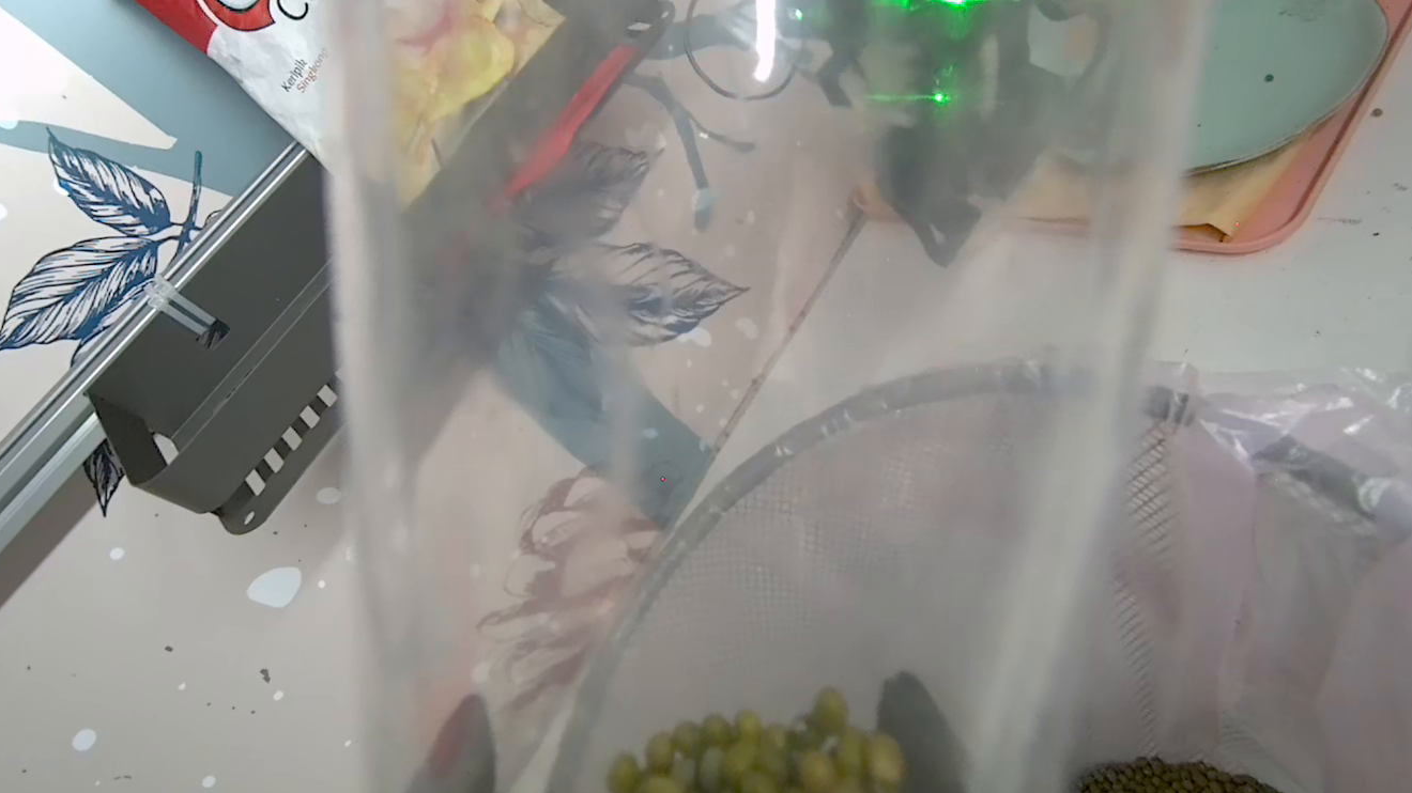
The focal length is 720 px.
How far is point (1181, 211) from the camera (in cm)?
50.4
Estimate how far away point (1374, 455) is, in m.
0.145
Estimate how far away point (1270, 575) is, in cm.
17.0
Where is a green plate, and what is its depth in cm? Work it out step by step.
Position in the image: (1299, 37)
Edges: (1204, 66), (1358, 91)
Size in pixels = √((1358 − 1204)² + (91 − 66)²) = 156 px
Physical size ≈ 10.6 cm
Distance = focal length × physical size ÷ size in pixels = 720 × 10.6 ÷ 156 = 48.9 cm
